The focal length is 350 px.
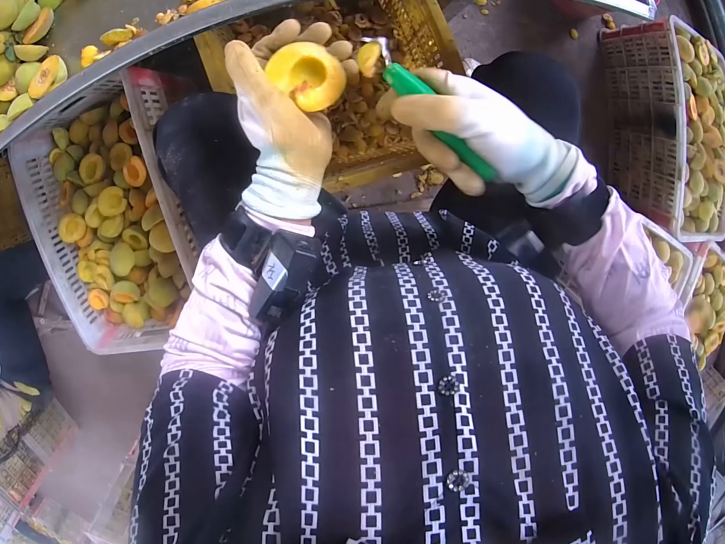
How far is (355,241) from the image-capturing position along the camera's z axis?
80.1 cm

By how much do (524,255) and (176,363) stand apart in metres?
0.299

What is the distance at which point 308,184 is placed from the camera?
0.836 ft

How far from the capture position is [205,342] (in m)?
0.241

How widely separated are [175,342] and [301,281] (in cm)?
12.3

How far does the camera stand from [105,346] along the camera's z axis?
57.1 centimetres

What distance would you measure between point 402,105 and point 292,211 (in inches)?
4.46

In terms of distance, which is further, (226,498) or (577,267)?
(577,267)

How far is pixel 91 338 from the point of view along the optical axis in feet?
1.905

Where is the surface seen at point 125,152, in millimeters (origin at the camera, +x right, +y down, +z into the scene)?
(-437, -233, 508)

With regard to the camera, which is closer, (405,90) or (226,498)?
(226,498)

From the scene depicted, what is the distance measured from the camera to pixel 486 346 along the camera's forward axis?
19.7cm

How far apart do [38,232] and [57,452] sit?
1364mm

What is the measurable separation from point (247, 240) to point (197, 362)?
0.104 m

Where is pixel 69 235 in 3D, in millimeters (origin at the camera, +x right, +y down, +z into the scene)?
(-605, -82, 523)

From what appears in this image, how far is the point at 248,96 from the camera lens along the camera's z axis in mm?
216

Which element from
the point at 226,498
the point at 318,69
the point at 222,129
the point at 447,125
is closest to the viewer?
the point at 226,498

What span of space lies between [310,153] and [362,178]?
0.241 metres

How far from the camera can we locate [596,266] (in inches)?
8.92

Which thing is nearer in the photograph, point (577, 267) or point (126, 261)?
point (577, 267)

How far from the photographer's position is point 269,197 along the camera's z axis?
242 mm

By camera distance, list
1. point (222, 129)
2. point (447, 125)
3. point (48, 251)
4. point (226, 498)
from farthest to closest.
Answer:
point (48, 251), point (222, 129), point (447, 125), point (226, 498)

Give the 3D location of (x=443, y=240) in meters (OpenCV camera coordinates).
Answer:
(0.083, -0.031, 0.342)
